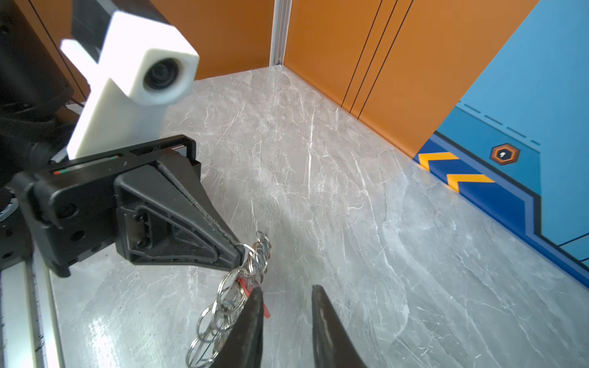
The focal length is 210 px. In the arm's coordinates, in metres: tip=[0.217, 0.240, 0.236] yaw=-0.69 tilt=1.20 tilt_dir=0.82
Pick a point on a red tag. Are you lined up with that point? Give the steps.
Red tag: at (242, 280)
Spot straight below the gripper: (257, 347)
Gap right in the image: about -0.021 m
Gap up in the image: about 0.016 m
Image right, in the arm's axes = (cos(yaw), sin(yaw)) = (cos(-0.69), sin(-0.69)) = (0.771, -0.637)
Image up, in the arm's axes = (-sin(yaw), cos(yaw)) = (0.637, 0.771)
Move = gap right * image right + gap up * image up = -0.021 * (0.771, -0.637) + 0.016 * (0.637, 0.771) = (-0.006, 0.026) m
New position = tip + move = (0.217, 0.240) + (-0.006, 0.026) = (0.211, 0.266) m
Length of the move = sqrt((-0.006)^2 + 0.026^2) = 0.027 m
Lined up (within 0.02 m)? 0.027 >= 0.02, so no
